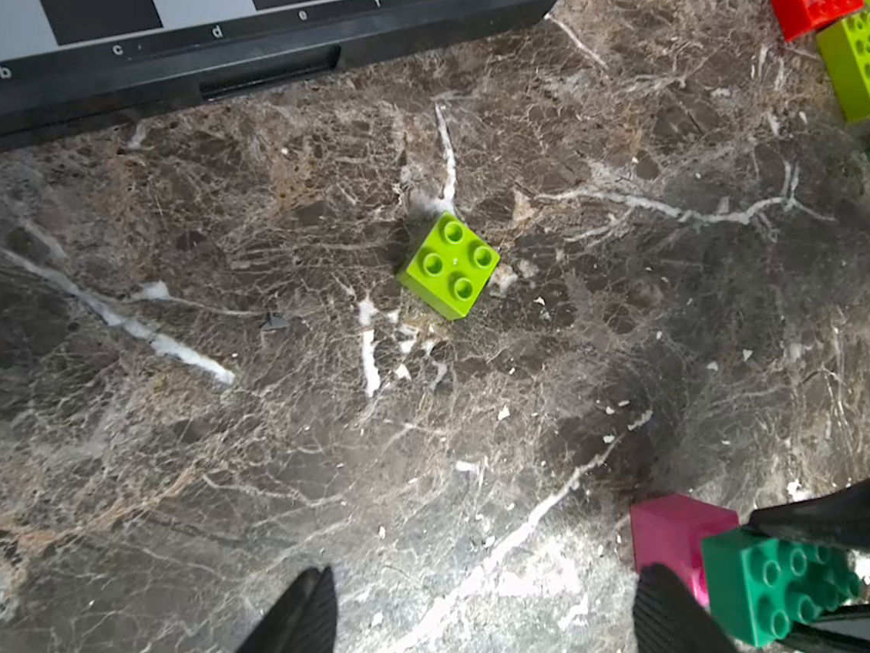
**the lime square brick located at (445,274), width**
about 0.032 m

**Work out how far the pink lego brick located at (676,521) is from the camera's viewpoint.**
about 0.232 m

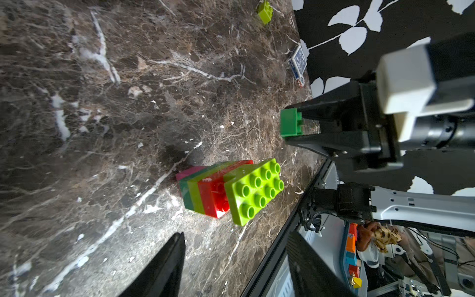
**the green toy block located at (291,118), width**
about 0.026 m

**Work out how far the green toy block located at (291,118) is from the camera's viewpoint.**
about 0.199 m

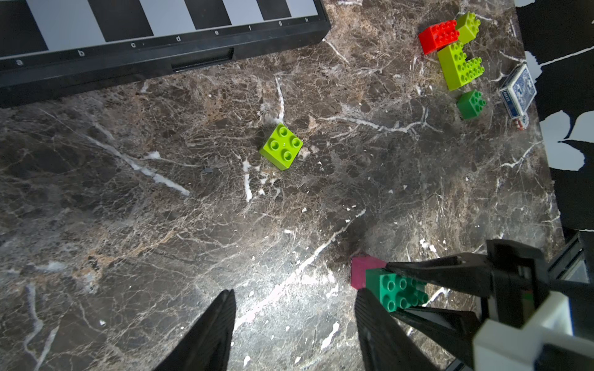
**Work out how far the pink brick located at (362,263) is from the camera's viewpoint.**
about 0.238 m

